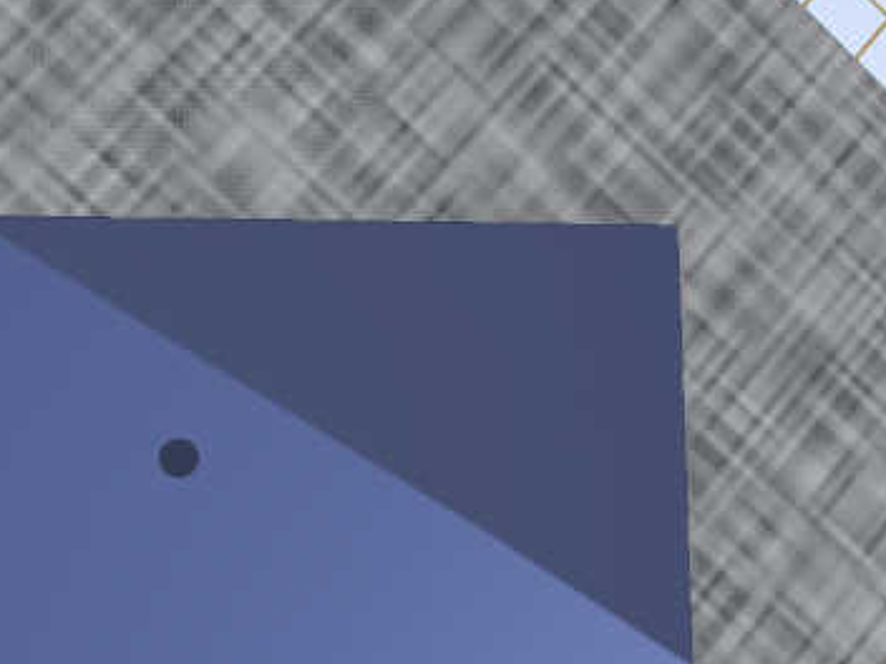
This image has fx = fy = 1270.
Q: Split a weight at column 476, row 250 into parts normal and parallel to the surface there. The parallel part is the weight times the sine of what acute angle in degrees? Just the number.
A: 0
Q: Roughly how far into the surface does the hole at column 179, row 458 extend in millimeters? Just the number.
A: 6
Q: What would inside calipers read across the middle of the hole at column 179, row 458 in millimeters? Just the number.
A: 8
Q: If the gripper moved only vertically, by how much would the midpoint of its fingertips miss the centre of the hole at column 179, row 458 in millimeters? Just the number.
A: 33
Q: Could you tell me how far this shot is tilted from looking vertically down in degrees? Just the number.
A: 15
